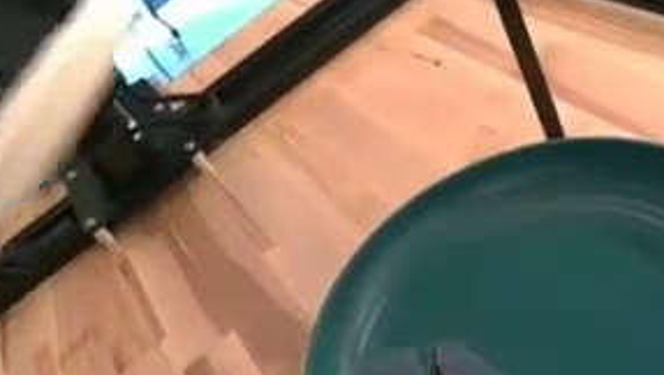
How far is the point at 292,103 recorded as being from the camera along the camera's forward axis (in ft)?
2.249

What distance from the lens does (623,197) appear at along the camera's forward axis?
32.8 cm

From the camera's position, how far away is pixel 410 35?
672 millimetres

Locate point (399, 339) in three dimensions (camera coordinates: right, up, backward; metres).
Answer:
(0.031, -0.069, -0.336)

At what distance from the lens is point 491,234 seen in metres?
0.351

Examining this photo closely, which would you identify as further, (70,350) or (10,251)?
(10,251)

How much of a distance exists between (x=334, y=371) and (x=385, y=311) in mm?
38

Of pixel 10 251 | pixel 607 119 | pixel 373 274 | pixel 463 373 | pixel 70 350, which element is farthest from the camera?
pixel 10 251

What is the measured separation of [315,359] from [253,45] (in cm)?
50.6

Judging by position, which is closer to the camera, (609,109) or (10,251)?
(609,109)

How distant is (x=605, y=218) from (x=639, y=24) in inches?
10.20

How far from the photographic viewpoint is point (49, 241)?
2.192 feet

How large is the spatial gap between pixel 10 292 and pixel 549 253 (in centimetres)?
50.8

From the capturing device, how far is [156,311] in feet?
1.821

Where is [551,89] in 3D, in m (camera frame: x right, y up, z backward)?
(0.153, 0.067, -0.525)

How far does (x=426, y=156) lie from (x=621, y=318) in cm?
26.0

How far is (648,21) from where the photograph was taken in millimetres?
530

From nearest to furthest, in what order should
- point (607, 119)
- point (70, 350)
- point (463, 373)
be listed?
point (463, 373)
point (607, 119)
point (70, 350)

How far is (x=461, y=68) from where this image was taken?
1.959 ft

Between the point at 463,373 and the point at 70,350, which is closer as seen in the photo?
the point at 463,373

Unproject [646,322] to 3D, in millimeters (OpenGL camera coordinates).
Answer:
(122, -53, -285)

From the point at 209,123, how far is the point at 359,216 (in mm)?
227

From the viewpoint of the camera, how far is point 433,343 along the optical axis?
32.7 cm
